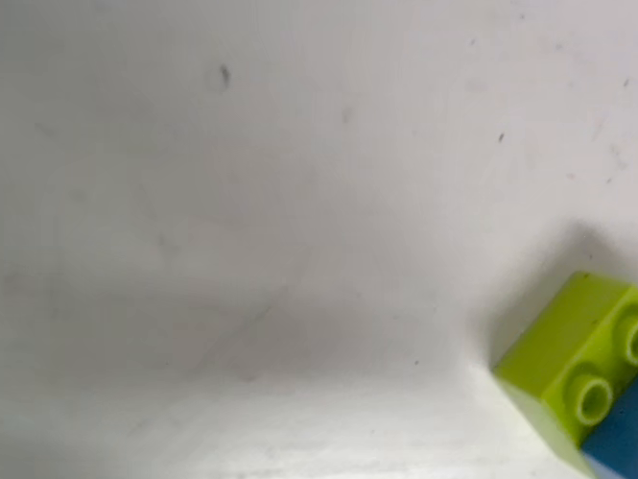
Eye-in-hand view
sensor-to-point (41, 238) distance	11.0cm
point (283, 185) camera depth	11.9cm
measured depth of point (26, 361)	11.2cm
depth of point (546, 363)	12.7cm
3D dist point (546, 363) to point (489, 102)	5.0cm
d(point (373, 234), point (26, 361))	6.0cm
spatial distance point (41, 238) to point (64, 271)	0.5cm
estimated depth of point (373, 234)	12.4cm
